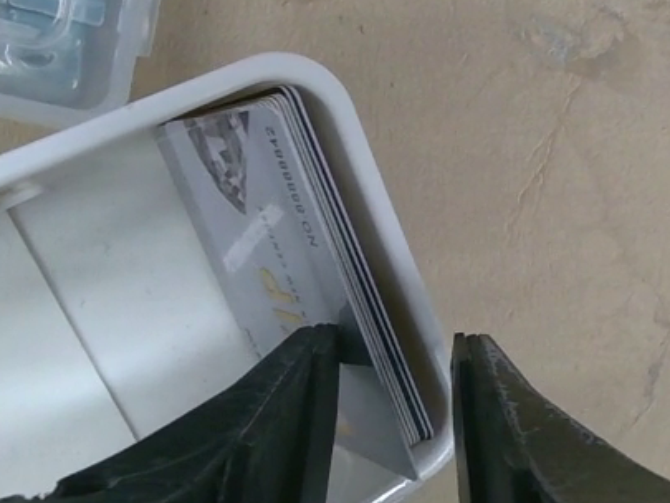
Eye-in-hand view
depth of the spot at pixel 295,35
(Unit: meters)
About 0.199 meters.
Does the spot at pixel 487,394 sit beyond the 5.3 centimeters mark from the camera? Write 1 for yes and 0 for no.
1
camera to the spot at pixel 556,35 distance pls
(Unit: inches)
About 9.0 inches.
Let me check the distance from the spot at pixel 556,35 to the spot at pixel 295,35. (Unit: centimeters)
About 9.1 centimeters.
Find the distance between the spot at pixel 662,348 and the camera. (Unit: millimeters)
About 263 millimeters.
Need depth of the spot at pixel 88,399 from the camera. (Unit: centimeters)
About 19.0 centimeters.
